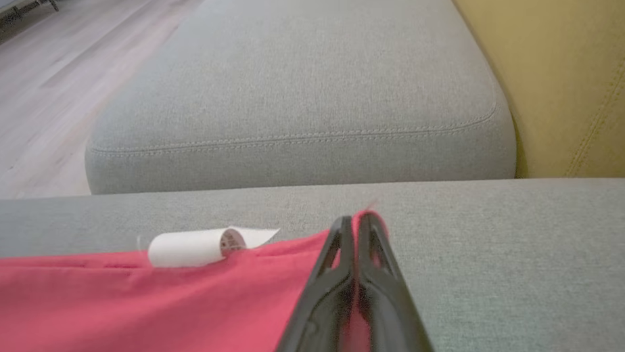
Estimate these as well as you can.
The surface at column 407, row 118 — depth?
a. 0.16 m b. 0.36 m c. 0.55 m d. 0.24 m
b
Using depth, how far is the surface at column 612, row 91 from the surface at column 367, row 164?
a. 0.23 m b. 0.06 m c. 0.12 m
a
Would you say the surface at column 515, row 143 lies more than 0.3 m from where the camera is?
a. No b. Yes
b
